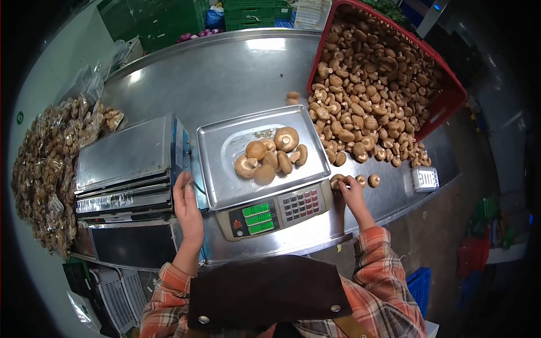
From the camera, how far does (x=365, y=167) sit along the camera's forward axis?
589 millimetres

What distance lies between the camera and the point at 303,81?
0.73m

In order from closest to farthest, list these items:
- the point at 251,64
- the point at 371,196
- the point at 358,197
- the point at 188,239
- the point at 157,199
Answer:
the point at 188,239
the point at 157,199
the point at 358,197
the point at 371,196
the point at 251,64

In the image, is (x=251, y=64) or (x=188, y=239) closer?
(x=188, y=239)

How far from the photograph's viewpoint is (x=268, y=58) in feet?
2.33

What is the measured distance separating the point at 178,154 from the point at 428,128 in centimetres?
96.8

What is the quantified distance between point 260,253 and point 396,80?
833mm

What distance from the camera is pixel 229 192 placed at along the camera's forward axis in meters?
0.42

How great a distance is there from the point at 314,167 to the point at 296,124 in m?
0.14

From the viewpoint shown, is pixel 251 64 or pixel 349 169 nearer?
pixel 349 169

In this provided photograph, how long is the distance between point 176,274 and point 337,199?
0.51m

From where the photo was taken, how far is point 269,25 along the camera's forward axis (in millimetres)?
1495

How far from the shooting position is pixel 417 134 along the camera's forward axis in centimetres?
59.7

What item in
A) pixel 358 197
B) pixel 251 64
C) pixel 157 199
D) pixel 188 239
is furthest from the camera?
pixel 251 64

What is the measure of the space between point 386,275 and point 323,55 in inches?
26.97

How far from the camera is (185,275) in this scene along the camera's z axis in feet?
0.84

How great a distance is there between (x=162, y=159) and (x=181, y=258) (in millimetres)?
237

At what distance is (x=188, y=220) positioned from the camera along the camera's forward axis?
285 mm

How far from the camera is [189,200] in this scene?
299 millimetres

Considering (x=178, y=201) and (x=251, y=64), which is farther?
(x=251, y=64)

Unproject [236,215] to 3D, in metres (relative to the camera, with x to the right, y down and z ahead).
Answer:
(-0.100, 0.122, 0.447)

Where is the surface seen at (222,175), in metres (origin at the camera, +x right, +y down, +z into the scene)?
(-0.133, 0.017, 0.433)

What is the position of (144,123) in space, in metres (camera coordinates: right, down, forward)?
(-0.375, -0.133, 0.387)
